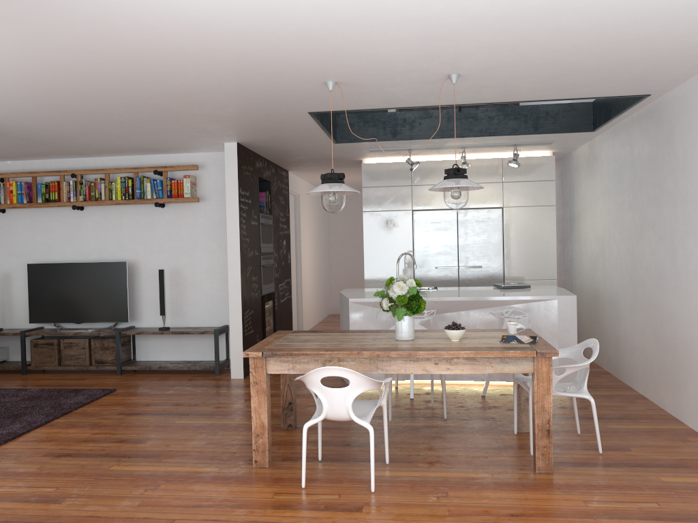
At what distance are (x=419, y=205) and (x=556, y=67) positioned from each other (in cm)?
381

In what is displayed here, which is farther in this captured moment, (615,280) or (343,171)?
(343,171)

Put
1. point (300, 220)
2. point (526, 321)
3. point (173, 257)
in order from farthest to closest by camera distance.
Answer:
point (300, 220) > point (173, 257) > point (526, 321)

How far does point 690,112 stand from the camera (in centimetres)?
427

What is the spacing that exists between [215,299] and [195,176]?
1.45 m

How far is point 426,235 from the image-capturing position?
7673mm

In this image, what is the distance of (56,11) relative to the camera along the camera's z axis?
2.83 m

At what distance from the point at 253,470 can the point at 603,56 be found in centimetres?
335

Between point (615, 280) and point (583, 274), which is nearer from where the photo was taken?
point (615, 280)

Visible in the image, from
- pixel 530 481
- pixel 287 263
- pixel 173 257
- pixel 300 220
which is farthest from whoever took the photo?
pixel 300 220

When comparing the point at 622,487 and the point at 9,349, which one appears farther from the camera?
the point at 9,349

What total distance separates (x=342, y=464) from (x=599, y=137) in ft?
15.1

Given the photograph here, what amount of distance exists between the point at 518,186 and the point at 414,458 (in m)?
4.56

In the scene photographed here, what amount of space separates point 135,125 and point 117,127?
0.61 ft

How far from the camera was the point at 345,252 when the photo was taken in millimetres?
12429

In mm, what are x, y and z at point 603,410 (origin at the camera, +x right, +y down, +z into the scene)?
(2052, 1206, 4872)

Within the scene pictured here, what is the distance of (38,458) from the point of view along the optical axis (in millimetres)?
4061

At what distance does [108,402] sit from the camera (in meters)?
5.56

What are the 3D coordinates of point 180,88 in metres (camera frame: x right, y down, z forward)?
(-1.17, -1.21, 4.21)

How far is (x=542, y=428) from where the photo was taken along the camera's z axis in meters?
3.58

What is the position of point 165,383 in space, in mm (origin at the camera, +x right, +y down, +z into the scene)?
(-1907, 1270, 6275)

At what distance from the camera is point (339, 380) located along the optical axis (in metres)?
6.23

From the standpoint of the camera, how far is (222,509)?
10.5 ft
